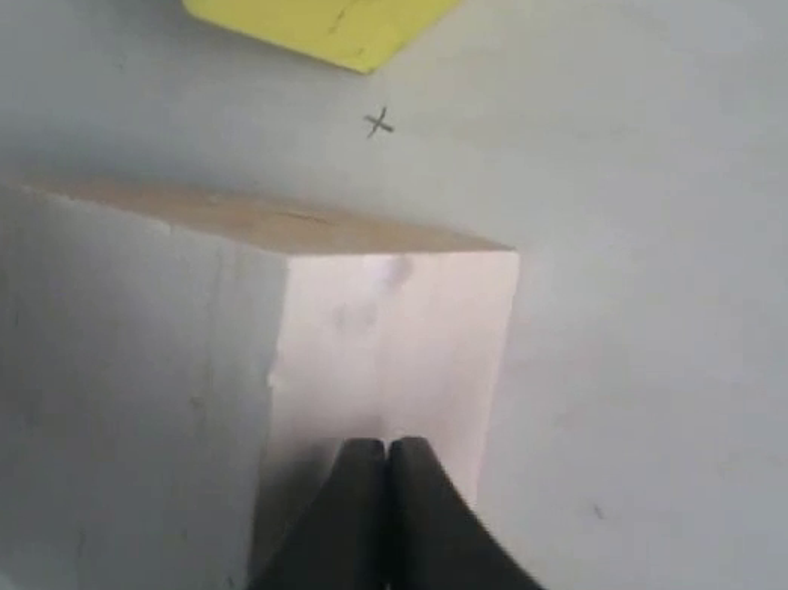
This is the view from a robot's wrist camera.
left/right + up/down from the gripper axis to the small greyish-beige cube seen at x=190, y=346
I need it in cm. 3.2 centimeters left, then 2.3 centimeters up
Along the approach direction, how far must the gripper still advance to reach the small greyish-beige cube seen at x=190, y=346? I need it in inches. 0.4 inches
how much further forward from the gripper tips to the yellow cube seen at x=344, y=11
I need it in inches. 2.7 inches
